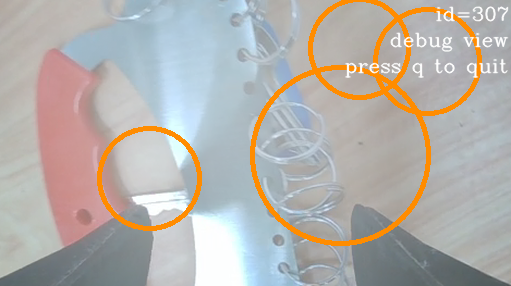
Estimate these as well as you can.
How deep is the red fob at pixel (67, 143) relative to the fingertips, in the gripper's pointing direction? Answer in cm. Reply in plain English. Approx. 2.9 centimetres.
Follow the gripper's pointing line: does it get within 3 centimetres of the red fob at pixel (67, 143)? no
